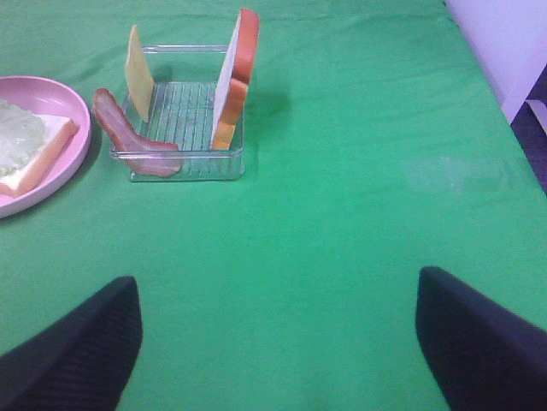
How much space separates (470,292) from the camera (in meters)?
0.10

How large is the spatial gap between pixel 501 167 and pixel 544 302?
0.16m

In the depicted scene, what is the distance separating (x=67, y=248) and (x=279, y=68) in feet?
1.17

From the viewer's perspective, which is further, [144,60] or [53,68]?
[53,68]

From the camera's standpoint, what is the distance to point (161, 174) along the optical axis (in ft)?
1.50

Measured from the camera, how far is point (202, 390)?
329mm

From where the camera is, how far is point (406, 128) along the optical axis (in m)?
0.52

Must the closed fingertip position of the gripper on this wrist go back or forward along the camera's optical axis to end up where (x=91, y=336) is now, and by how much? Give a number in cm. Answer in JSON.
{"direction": "back", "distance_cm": 3.0}

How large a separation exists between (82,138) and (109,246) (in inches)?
5.68

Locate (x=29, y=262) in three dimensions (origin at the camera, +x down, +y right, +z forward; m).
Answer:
(0.066, -0.223, 0.394)

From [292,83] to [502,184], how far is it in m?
0.28

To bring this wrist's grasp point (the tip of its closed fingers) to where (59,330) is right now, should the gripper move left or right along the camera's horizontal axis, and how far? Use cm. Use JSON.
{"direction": "left", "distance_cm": 4.3}

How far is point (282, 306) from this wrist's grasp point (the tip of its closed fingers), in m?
0.26

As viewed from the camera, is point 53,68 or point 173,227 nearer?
point 173,227

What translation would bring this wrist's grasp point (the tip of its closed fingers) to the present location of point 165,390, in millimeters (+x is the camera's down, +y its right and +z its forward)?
(120, -82, 208)

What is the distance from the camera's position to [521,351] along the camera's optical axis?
7.7 centimetres

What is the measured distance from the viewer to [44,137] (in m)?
0.46

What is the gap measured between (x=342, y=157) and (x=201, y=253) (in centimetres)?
19.4

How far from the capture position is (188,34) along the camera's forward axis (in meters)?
0.64

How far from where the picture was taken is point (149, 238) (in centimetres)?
41.3

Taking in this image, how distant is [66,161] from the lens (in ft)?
1.53

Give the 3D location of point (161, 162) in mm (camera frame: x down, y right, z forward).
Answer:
(-30, -118, 452)

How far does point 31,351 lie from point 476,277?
1.284 feet

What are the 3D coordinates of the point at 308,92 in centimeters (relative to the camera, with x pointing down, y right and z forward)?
(-12.8, 4.6, 56.2)

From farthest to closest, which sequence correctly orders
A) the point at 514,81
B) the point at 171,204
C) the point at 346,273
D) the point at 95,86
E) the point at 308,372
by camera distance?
1. the point at 514,81
2. the point at 95,86
3. the point at 171,204
4. the point at 346,273
5. the point at 308,372

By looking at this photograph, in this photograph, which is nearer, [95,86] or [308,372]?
[308,372]

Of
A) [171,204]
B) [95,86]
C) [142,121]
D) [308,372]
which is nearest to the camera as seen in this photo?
[308,372]
